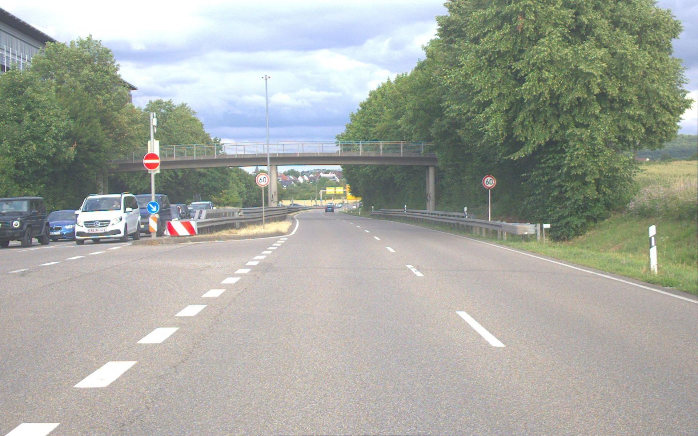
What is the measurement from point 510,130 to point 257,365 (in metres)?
36.6

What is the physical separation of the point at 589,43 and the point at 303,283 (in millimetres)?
29142

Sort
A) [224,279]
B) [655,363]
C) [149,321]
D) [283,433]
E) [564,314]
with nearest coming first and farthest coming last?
[283,433] < [655,363] < [149,321] < [564,314] < [224,279]

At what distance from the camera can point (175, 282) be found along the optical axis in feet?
74.4

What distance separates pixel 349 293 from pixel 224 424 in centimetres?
1163

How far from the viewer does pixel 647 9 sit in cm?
4911

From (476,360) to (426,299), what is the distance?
6.99m

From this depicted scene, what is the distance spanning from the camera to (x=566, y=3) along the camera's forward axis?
47310 mm

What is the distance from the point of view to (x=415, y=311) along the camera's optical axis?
1701cm

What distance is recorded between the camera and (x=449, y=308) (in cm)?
1745

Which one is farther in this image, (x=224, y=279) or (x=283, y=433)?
(x=224, y=279)

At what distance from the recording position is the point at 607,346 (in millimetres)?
13094

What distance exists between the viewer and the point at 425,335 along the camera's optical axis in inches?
550

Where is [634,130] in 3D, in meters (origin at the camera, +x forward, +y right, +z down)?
(46.89, 10.82, -3.12)

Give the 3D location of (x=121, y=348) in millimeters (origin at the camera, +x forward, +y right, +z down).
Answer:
(12604, -2277, 1363)

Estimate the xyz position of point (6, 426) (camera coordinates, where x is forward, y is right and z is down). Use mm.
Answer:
(8396, -2291, 1423)

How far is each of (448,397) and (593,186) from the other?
126 feet

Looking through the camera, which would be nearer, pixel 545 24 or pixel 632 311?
pixel 632 311

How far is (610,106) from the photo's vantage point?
1815 inches

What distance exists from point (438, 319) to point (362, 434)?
7889mm

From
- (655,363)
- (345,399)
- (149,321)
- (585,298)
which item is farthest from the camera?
(585,298)

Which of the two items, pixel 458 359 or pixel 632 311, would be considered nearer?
pixel 458 359

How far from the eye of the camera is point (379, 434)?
315 inches
